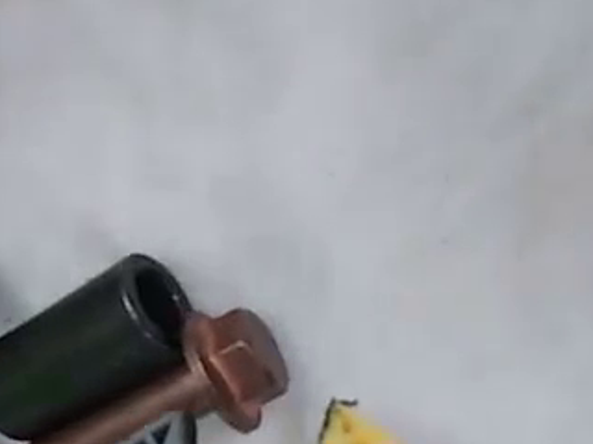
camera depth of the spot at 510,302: 14.7 centimeters
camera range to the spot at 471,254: 14.6 centimeters
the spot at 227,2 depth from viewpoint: 14.3 centimeters
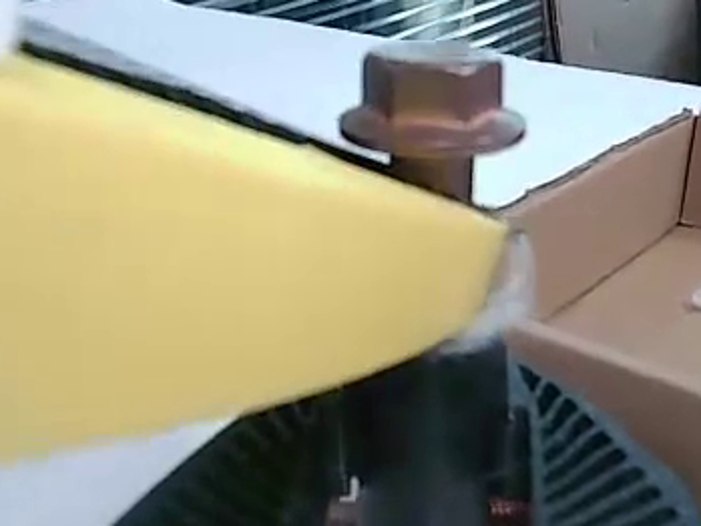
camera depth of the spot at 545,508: 9.5 centimeters
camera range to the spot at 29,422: 7.1 centimeters
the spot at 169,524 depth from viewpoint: 9.7 centimeters
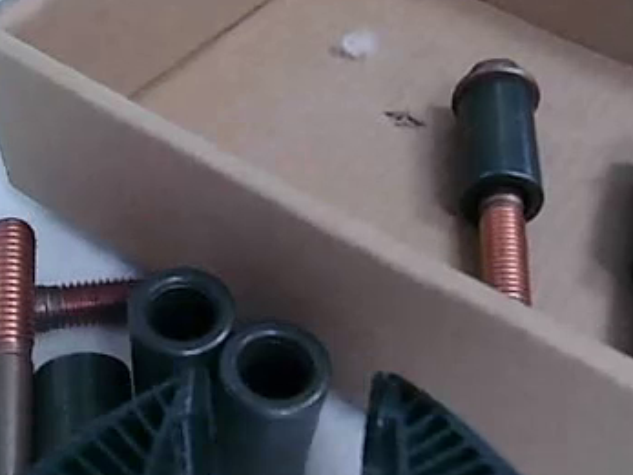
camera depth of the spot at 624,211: 20.8 centimeters
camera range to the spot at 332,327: 15.4 centimeters
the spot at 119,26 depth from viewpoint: 19.4 centimeters
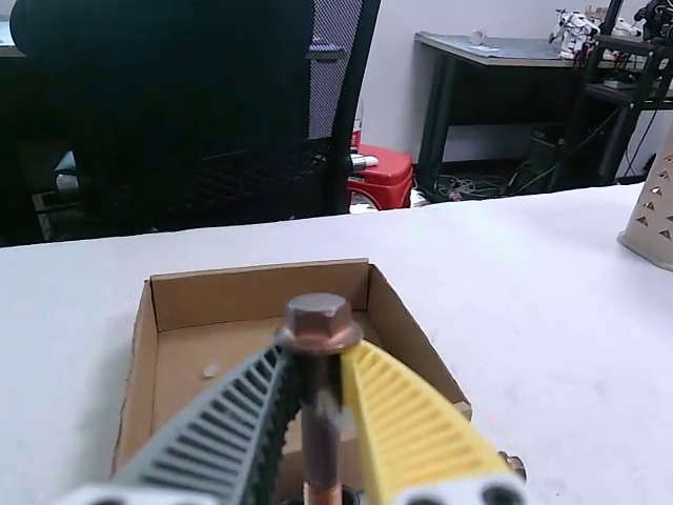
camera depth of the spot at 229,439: 8.7 centimeters
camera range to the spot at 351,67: 64.9 centimeters
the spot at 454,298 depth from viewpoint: 42.8 centimeters
